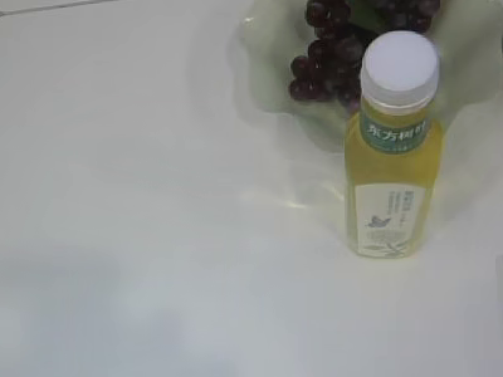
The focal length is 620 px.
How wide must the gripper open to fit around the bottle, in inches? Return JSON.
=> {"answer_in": 2.3}
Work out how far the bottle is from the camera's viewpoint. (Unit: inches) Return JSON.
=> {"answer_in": 14.0}
